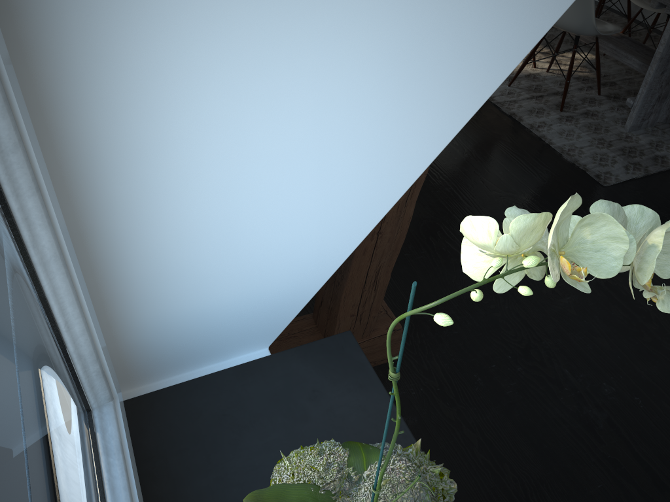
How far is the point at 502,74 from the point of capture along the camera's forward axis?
65 centimetres

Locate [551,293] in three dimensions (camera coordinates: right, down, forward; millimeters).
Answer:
(840, 166, 2246)

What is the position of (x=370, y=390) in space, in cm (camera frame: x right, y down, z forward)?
(5, 18, 74)

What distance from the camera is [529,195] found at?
2740 mm

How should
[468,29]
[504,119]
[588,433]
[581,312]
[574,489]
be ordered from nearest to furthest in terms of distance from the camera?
[468,29], [574,489], [588,433], [581,312], [504,119]

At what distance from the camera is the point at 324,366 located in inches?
30.0

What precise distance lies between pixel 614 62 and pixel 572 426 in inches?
121

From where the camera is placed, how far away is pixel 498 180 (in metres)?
2.82

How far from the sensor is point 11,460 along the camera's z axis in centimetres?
455

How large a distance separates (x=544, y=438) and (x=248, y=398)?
135cm

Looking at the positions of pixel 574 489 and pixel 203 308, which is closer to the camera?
pixel 203 308

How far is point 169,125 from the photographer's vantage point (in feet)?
1.71

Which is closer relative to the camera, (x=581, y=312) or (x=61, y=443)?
(x=581, y=312)

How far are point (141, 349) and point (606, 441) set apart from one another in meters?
1.59

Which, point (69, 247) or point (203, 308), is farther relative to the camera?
point (203, 308)

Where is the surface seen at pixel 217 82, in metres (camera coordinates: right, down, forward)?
(-0.10, -0.15, 0.51)

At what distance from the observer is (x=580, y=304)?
2.21 metres

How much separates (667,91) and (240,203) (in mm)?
3267

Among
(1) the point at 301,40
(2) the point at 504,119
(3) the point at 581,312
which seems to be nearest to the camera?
(1) the point at 301,40

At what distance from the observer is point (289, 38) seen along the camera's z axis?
517 mm

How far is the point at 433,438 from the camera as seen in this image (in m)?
1.75

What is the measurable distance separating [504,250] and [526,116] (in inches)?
129

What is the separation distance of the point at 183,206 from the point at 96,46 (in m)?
0.18
